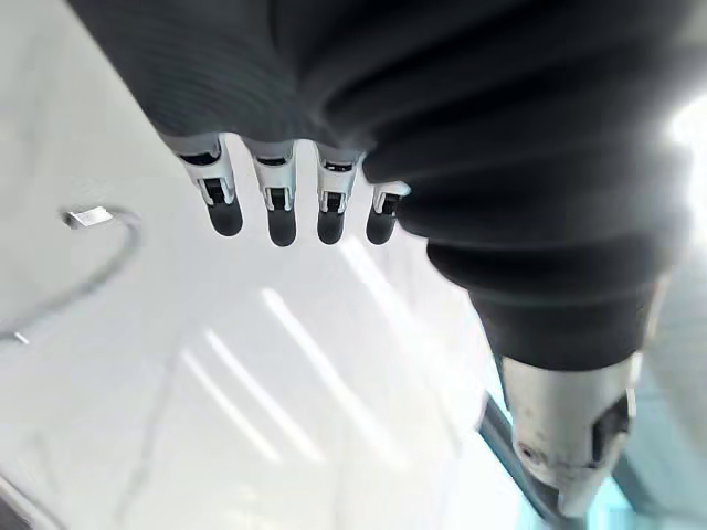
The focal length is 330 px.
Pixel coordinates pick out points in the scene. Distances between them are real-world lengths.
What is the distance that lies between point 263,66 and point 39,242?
66.1 cm

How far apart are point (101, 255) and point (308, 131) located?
63.5 centimetres

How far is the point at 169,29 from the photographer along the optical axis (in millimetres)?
69

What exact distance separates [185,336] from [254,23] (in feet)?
2.17

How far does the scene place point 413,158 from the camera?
3.04 inches

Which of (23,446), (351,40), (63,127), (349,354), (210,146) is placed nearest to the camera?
(351,40)

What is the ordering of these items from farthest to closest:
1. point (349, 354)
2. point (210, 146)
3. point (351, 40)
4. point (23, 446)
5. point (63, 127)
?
point (349, 354) → point (63, 127) → point (23, 446) → point (210, 146) → point (351, 40)

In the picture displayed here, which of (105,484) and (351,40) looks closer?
(351,40)

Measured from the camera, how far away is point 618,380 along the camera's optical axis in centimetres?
15.3

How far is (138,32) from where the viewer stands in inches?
2.87

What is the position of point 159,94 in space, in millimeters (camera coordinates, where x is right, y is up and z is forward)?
(-56, 49, 92)

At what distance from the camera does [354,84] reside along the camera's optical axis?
6.4 cm

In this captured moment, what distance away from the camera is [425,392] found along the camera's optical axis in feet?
3.22

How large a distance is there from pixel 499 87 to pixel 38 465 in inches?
27.09

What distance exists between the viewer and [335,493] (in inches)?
28.75

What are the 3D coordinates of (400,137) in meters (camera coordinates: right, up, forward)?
(0.008, 0.030, 0.073)

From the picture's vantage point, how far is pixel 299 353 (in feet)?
2.50

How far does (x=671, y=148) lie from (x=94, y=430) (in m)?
0.69

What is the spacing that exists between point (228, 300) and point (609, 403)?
2.154ft

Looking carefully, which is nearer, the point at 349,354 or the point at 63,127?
the point at 63,127

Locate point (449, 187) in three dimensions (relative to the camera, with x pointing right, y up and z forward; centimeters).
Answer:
(2.1, 2.2, 8.3)

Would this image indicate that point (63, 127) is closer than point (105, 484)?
No

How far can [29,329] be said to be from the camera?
486 millimetres
